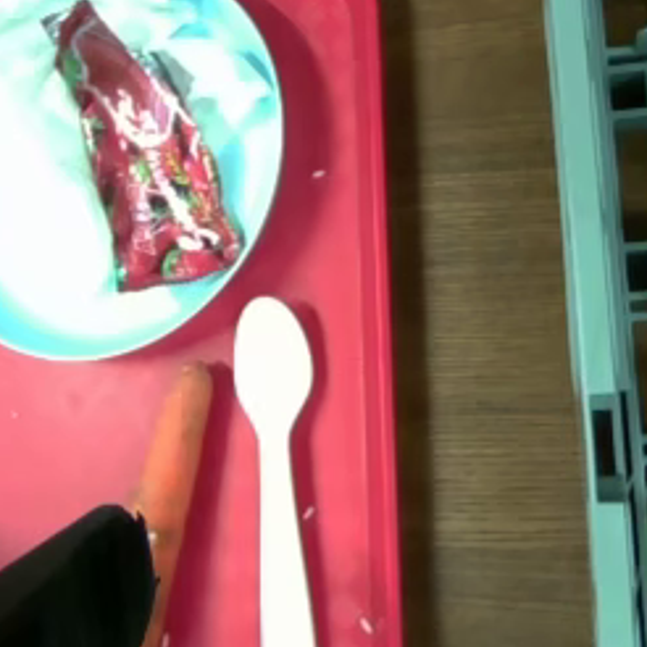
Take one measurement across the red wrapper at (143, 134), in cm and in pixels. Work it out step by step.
True size ~ 10.9 cm
Opposite edges: (116, 37), (185, 280)
Apparent size = sqrt((185 - 116)**2 + (280 - 37)**2) = 253 px
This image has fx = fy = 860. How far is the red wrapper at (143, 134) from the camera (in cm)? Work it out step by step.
Depth = focal length * true size / apparent size = 860 * 10.9 / 253 = 37.1 cm
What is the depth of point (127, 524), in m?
0.091
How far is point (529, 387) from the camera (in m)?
0.340
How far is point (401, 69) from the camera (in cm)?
37.5
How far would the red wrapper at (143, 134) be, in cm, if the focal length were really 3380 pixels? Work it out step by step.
Depth = focal length * true size / apparent size = 3380 * 10.9 / 253 = 145.6 cm
